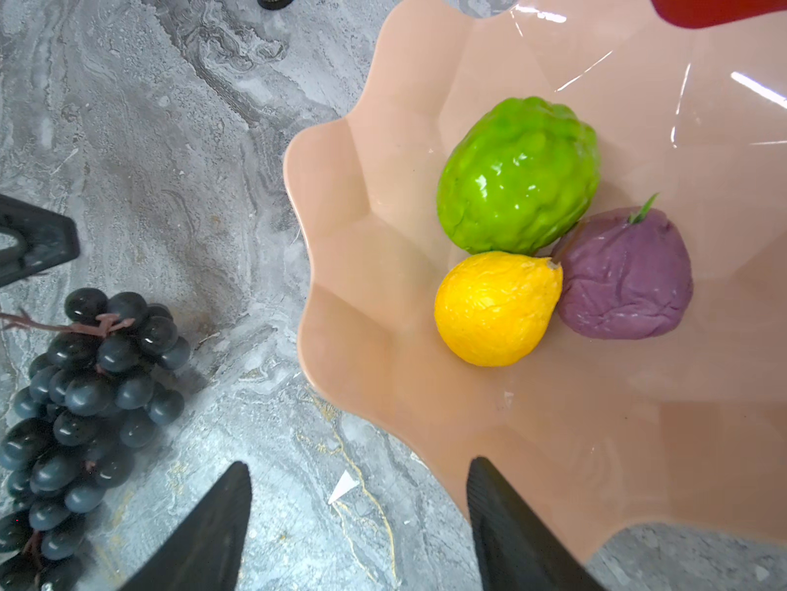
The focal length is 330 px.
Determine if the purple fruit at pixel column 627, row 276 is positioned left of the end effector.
No
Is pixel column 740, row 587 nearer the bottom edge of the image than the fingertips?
Yes
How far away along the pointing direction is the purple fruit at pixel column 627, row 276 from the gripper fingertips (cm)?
Approximately 5.9 cm
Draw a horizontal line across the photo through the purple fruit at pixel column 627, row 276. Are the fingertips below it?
Yes
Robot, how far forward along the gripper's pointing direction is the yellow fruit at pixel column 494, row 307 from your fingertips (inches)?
Approximately 2.4 in
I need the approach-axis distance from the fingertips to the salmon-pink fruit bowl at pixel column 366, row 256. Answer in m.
Approximately 0.107 m
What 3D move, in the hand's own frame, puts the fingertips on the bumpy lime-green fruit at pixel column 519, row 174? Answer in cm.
Right: 7.0 cm, up: 6.6 cm, forward: 8.0 cm
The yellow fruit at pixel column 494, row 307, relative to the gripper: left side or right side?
Right
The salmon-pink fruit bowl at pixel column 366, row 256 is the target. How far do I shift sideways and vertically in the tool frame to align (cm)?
Right: 0.8 cm, up: 2.1 cm
